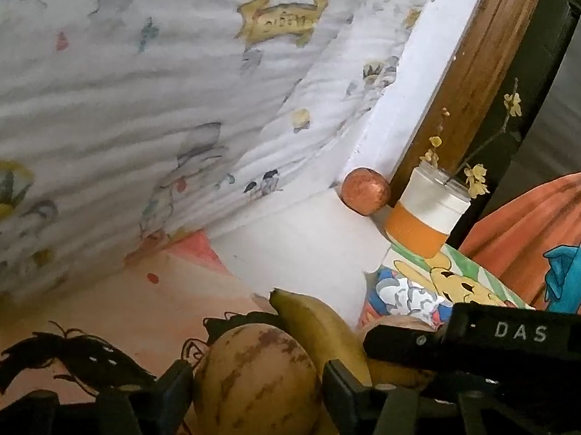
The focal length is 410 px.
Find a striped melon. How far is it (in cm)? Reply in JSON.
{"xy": [256, 395], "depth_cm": 13.4}
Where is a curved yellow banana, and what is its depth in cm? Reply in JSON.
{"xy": [321, 330], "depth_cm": 21.0}
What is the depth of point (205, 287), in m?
0.241
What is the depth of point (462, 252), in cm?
73.7
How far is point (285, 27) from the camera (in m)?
0.155
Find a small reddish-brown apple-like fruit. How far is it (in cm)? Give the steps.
Position in the image: (365, 190)
Opposite edges: (344, 179), (387, 204)
Size in the image = sqrt((387 - 344)^2 + (204 - 179)^2) = 50 px
Actual size ≈ 6.5 cm
Depth = focal length * actual size / size in the image = 410 * 6.5 / 50 = 53.3 cm
